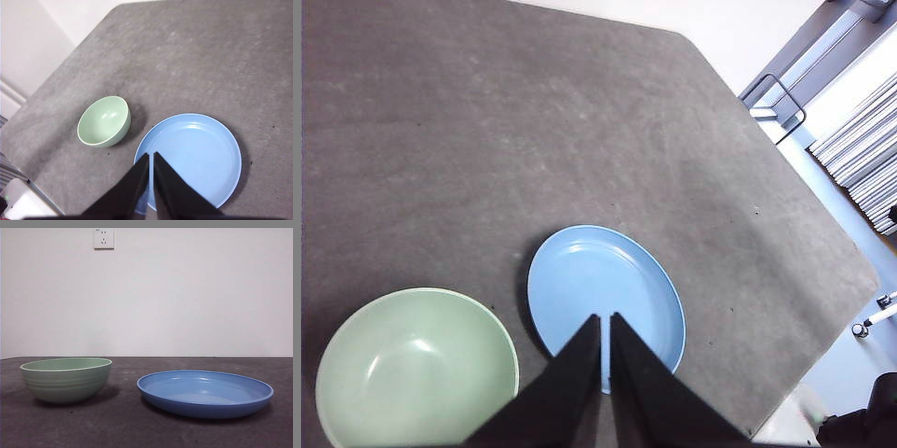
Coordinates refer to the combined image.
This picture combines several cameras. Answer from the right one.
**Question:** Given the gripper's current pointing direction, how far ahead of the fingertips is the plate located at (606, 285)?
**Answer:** Roughly 0.342 metres ahead of the tips.

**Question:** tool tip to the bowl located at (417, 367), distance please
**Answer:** approx 0.300 metres

